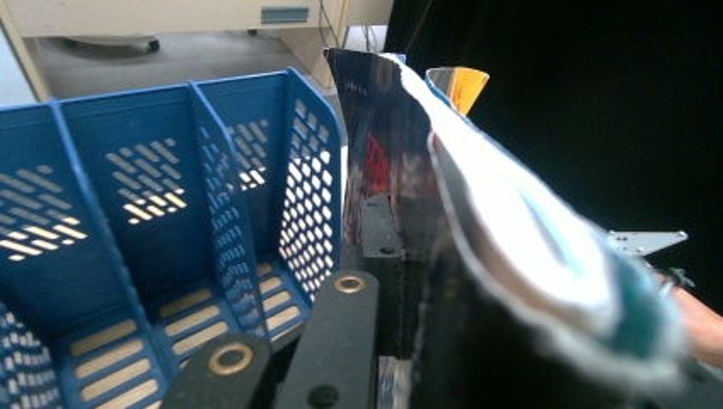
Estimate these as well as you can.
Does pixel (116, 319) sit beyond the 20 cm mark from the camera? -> yes
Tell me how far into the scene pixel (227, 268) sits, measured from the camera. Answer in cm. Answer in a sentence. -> Pixel (227, 268) is at a depth of 37.9 cm.
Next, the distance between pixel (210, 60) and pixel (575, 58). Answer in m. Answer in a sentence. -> Going straight from pixel (210, 60) to pixel (575, 58) covers 1.609 m.
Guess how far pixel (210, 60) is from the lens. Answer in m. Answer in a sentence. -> The distance from the camera to pixel (210, 60) is 1.837 m.
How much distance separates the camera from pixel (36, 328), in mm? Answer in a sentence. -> The depth of pixel (36, 328) is 342 mm.
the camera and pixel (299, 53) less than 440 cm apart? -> yes
